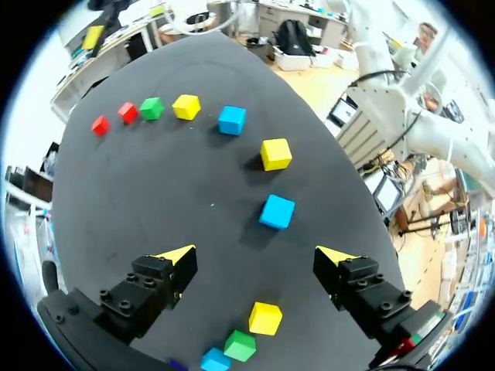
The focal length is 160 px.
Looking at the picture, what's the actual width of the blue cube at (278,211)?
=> 32 millimetres
